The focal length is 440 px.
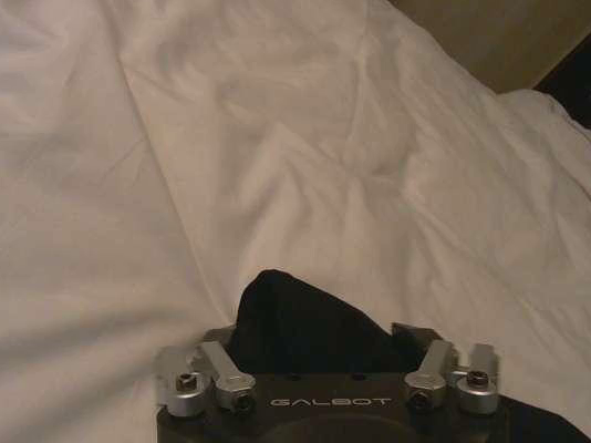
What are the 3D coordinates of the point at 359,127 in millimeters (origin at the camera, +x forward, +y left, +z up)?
(435, -63, 92)

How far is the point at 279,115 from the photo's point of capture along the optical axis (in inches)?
13.58

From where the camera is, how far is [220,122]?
0.279m

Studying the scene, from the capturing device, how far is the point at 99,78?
0.236 meters

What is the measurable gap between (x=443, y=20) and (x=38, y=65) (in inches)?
133.98

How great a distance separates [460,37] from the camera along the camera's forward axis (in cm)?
317.0

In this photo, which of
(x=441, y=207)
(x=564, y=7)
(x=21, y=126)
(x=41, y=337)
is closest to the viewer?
(x=41, y=337)

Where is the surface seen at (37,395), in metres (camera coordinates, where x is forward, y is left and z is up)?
(0.129, 0.078, -0.053)

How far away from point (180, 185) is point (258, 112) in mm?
121

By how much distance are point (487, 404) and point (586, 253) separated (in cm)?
61.8

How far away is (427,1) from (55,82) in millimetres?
3360

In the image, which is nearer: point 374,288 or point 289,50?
point 374,288

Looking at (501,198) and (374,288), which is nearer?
(374,288)

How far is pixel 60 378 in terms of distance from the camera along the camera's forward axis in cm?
13.6

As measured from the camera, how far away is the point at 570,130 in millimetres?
1258

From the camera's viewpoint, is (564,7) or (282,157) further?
(564,7)

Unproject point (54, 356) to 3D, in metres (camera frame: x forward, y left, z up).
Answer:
(0.139, 0.078, -0.044)

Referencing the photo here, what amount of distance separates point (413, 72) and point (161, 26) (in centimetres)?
56.5

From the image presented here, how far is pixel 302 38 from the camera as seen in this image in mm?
527

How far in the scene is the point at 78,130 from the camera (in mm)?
205

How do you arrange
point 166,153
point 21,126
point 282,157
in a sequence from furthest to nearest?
point 282,157
point 166,153
point 21,126

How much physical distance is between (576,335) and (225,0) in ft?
1.620

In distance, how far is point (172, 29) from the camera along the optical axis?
348mm
